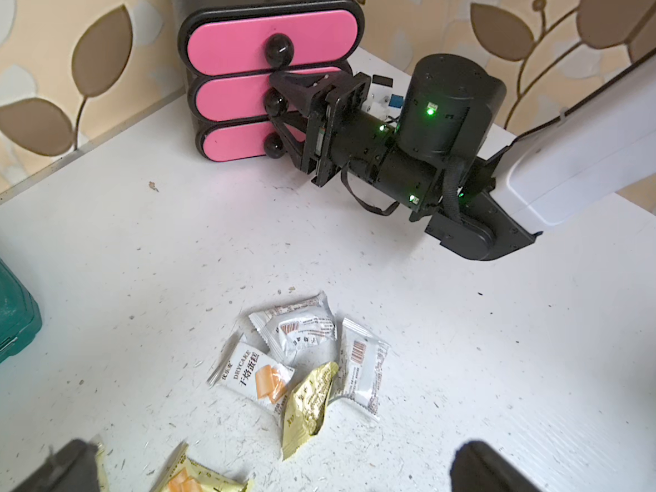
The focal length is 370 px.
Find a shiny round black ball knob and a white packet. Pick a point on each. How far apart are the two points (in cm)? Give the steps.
Shiny round black ball knob: at (278, 46), depth ~ 38.3 cm
White packet: at (363, 350), depth ~ 36.4 cm
Offset in the image plane ~ 29.9 cm
Depth offset = 38.3 - 36.4 = 1.9 cm
Total distance = sqrt(offset in the image plane**2 + depth offset**2) = sqrt(29.9**2 + 1.9**2) = 30.0 cm
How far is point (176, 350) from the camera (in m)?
0.374
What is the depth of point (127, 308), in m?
0.394
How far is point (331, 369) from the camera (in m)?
0.341
